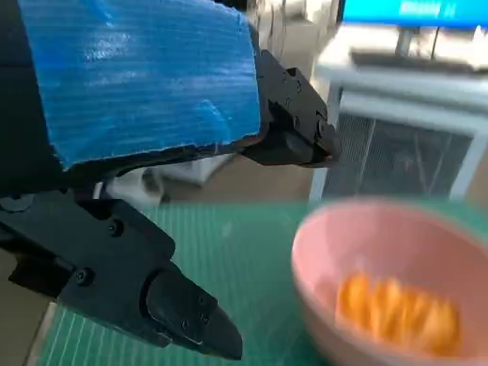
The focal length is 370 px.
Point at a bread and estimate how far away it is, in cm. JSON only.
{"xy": [400, 309], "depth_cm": 32.1}
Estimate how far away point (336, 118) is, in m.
1.156
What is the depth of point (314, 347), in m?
0.334
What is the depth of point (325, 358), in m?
0.327
